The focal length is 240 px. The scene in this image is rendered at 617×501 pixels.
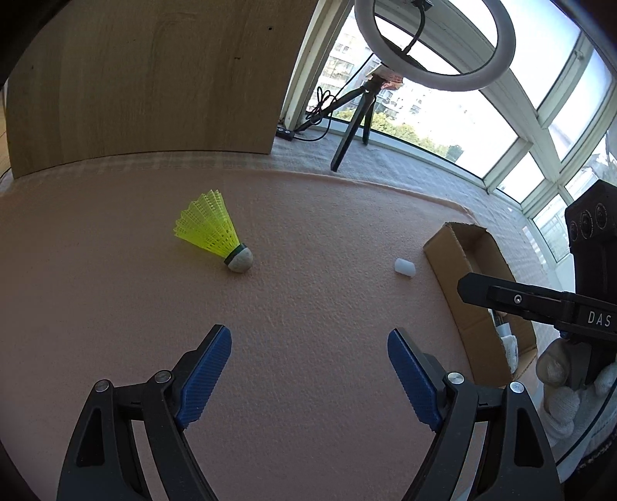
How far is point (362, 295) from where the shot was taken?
0.870ft

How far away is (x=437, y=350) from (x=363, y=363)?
114 millimetres

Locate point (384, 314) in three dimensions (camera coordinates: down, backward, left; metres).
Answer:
(0.059, -0.261, -0.086)

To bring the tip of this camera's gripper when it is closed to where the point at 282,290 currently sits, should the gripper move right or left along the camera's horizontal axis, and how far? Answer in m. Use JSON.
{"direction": "left", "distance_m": 0.027}

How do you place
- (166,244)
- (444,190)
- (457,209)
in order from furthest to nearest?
(444,190)
(457,209)
(166,244)

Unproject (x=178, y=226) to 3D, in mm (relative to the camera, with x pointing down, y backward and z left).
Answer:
(-35, -198, 124)

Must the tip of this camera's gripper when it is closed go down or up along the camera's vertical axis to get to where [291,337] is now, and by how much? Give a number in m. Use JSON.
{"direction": "down", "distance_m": 0.034}

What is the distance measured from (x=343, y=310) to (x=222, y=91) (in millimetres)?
336

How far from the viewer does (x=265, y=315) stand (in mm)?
215

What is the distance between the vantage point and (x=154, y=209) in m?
0.23

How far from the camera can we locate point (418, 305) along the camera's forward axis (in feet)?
0.94

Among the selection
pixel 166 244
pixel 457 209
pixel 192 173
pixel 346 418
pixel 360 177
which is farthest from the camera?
pixel 457 209

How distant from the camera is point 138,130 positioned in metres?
0.25

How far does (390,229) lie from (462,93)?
555 millimetres

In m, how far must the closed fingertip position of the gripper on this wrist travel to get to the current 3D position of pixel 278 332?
0.09

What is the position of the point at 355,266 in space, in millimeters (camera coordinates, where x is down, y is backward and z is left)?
(4, -286, -55)

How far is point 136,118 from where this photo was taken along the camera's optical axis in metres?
0.23

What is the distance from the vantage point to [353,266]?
11.19 inches

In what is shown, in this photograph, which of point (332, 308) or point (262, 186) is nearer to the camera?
point (332, 308)

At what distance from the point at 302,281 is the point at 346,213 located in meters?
0.14

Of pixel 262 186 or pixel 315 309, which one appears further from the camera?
pixel 262 186

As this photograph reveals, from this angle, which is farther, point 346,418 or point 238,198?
point 238,198

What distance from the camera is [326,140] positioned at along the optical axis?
17.99 inches

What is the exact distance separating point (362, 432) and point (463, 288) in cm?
16.0

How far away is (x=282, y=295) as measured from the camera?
0.23 meters

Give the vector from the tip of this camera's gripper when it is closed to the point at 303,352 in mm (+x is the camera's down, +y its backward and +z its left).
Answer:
(47, -77, 6)
